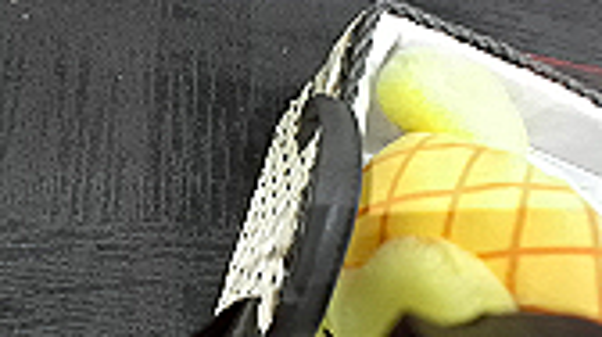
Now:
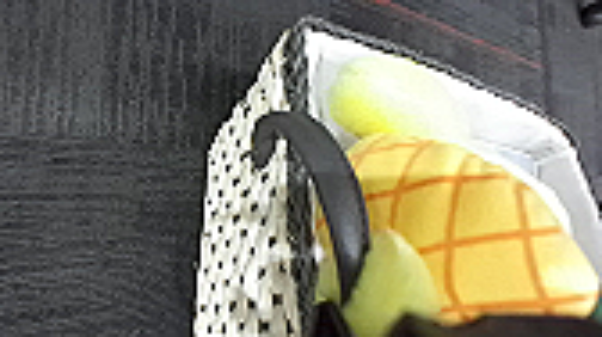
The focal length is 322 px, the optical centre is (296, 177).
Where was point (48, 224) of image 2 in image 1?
[92, 316]
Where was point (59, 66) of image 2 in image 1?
[105, 151]
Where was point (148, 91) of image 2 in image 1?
[191, 166]
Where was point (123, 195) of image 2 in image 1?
[166, 280]
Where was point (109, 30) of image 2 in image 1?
[152, 109]
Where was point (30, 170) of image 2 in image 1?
[76, 260]
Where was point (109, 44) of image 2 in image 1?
[152, 123]
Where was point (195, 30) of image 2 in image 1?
[234, 97]
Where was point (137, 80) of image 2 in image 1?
[180, 155]
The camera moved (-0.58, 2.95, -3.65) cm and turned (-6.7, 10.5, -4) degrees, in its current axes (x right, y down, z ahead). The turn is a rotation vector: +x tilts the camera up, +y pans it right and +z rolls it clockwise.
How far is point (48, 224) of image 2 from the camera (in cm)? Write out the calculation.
Same point in image 1: (92, 316)
Lens distortion: small
Corrected for the turn = (92, 316) rotated by (6.7, -10.5, 4) degrees = (0, 272)
Shift in x = 0 - 48 = -48 px
Pixels from centre = 0 - 296 = -296 px
Depth = (focal length * move right - pixels from centre * move ahead) / shift = (322 * (-0.58) - (-296) * (-3.65)) / (-48) = (-186.76 - 1080.4) / (-48) = -1267.16 / (-48) = 26.4 cm
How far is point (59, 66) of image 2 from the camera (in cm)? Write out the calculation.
Same point in image 1: (105, 151)
Lens distortion: small
Corrected for the turn = (105, 151) rotated by (6.7, -10.5, 4) degrees = (13, 88)
Shift in x = 13 - 59 = -46 px
Pixels from centre = 13 - 296 = -283 px
Depth = (focal length * move right - pixels from centre * move ahead) / shift = (322 * (-0.58) - (-283) * (-3.65)) / (-46) = (-186.76 - 1032.95) / (-46) = -1219.71 / (-46) = 26.5 cm
